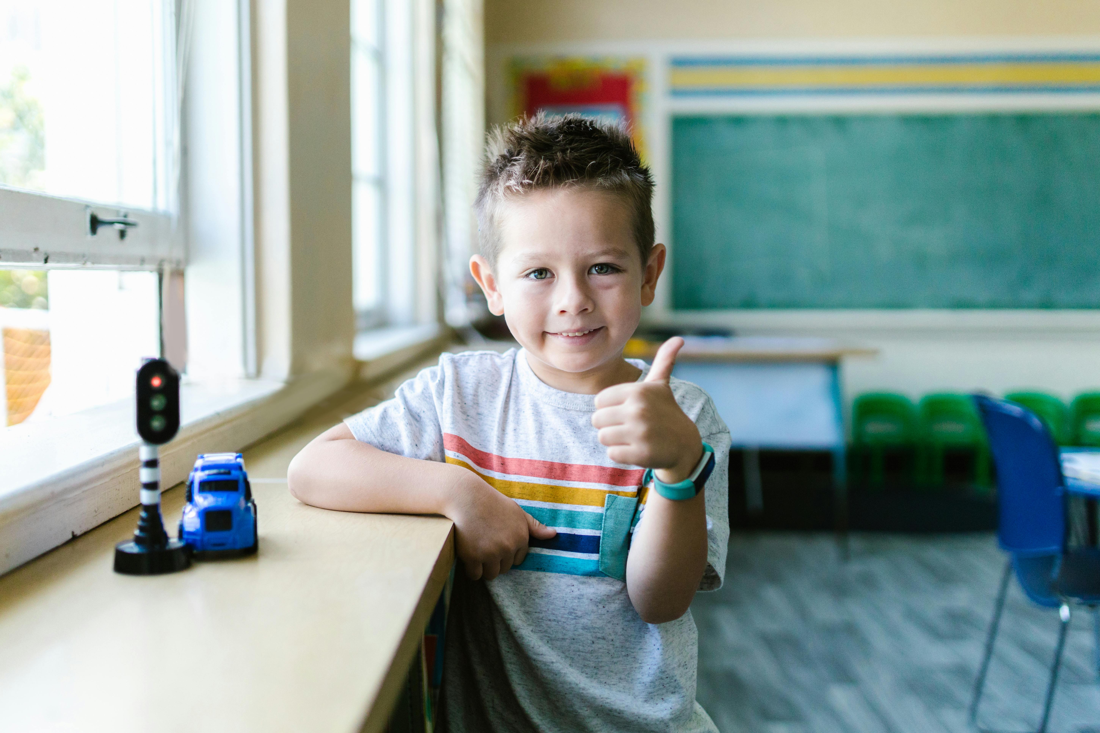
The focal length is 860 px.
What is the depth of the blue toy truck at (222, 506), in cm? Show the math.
Endpoints: (217, 453), (217, 558)
True size ≈ 9.0 cm
Size in the image = 558 - 453 = 105 px
Depth = focal length * true size / size in the image = 860 * 9.0 / 105 = 73.7 cm
